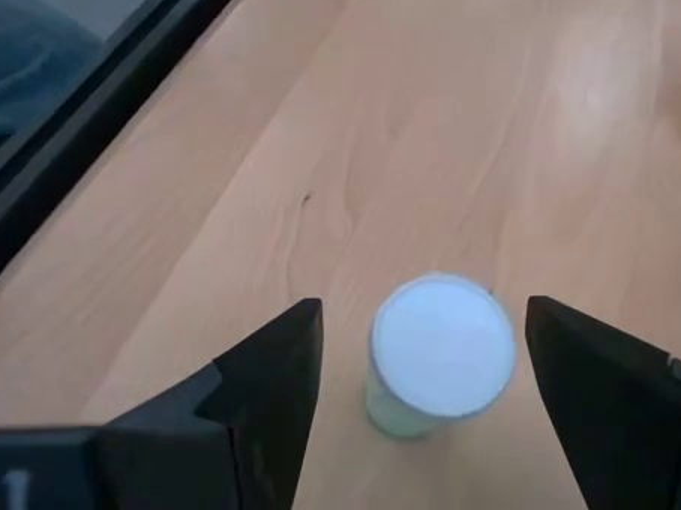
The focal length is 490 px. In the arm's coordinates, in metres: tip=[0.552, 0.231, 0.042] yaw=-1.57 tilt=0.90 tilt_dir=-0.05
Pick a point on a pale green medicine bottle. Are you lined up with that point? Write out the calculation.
Pale green medicine bottle: pixel (434, 363)
Going straight down, the gripper lands at: (434, 321)
Gap right in the image ≈ -0.004 m
Gap up in the image ≈ -0.015 m
Image right, in the arm's axes = (cos(yaw), sin(yaw)) = (cos(-1.57), sin(-1.57)) = (0.001, -1.000)
Image up, in the arm's axes = (-sin(yaw), cos(yaw)) = (1.000, 0.001)
Move = gap right × image right + gap up × image up = -0.004 × (0.001, -1.000) + (-0.015) × (1.000, 0.001) = (-0.015, 0.004) m
New position = tip + move = (0.552, 0.231) + (-0.015, 0.004) = (0.537, 0.235) m
Length of the move = √((-0.015)² + 0.004²) = 0.016 m
Lined up (within 0.02 m)? 0.016 < 0.02, so yes
